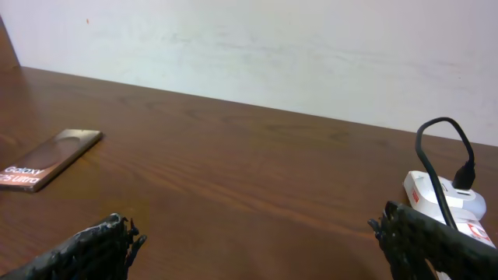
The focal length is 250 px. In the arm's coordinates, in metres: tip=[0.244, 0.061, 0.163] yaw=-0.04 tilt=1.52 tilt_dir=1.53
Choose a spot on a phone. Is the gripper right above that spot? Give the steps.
Phone: at (28, 174)
Going straight down, the gripper lands: below the picture
Gap right in the picture ≈ -0.303 m
Gap up in the picture ≈ 0.217 m
Picture right, in the arm's axes = (cos(yaw), sin(yaw)) = (cos(-0.04), sin(-0.04)) = (0.999, -0.040)
Picture up, in the arm's axes = (-sin(yaw), cos(yaw)) = (0.040, 0.999)
Move = gap right × picture right + gap up × picture up = -0.303 × (0.999, -0.040) + 0.217 × (0.040, 0.999) = (-0.294, 0.229) m
Goal = tip + move = (0.244, 0.061) + (-0.294, 0.229) = (-0.050, 0.290) m
Length of the move = √((-0.294)² + 0.229²) = 0.373 m
Lined up (within 0.02 m)? 0.373 ≥ 0.02, so no
